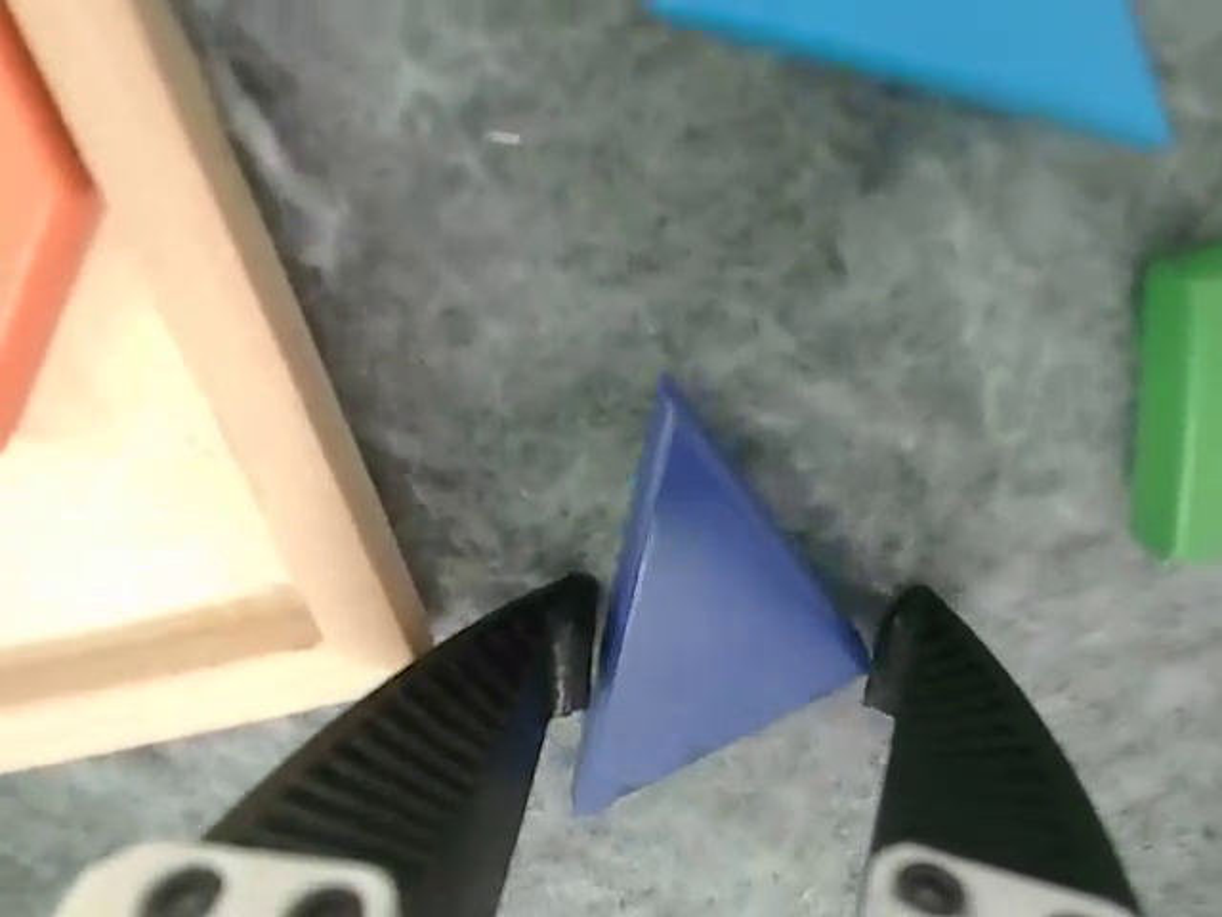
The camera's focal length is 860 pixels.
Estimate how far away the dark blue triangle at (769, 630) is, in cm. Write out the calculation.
Physical span ≈ 3.5 cm
Edges: (611, 594), (868, 653)
Apparent span = sqrt((868 - 611)^2 + (653 - 594)^2) = 264 px
Distance from the camera = focal length * physical span / apparent span = 860 * 3.5 / 264 = 11.4 cm
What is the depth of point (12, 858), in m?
0.131
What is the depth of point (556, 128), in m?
0.085
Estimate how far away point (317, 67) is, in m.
0.080
